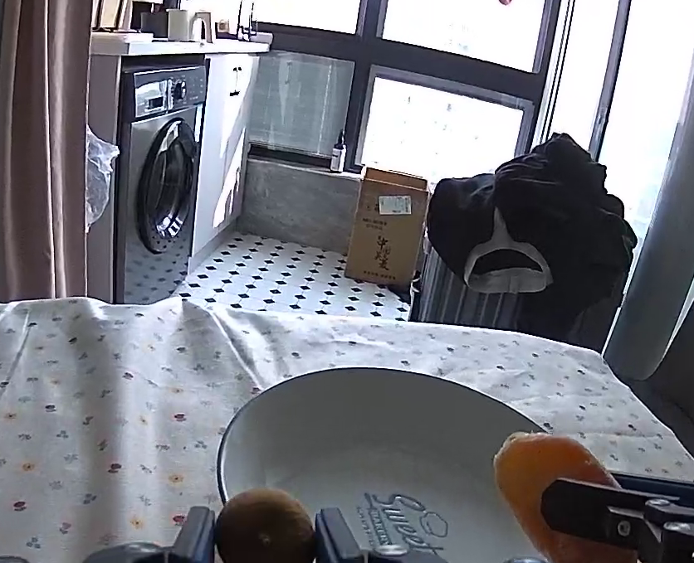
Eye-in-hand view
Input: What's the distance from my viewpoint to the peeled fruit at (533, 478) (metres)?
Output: 0.211 m
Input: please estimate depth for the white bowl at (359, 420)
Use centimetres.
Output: 36.2 cm
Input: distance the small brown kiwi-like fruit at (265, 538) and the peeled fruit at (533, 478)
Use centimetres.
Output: 12.4 cm
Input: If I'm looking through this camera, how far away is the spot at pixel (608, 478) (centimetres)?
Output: 20.1 cm
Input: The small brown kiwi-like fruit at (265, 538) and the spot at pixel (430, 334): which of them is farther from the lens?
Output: the spot at pixel (430, 334)
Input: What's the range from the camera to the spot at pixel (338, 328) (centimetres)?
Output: 51.8 cm
